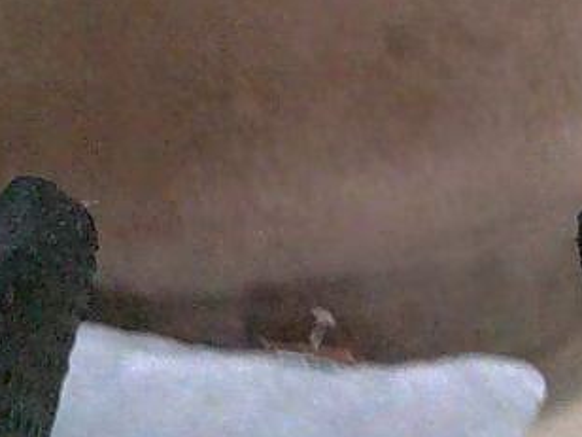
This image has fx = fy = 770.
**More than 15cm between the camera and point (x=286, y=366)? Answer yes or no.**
Yes.

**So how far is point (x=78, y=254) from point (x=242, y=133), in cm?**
27.3cm.

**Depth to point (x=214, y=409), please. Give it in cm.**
32.7cm.

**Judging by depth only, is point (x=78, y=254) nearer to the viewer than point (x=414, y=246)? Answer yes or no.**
Yes.

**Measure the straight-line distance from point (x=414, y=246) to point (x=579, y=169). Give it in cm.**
9.1cm.

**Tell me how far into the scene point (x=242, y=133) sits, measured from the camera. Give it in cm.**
36.7cm.

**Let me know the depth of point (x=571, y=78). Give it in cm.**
38.2cm.

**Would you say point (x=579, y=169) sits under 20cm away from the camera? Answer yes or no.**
No.

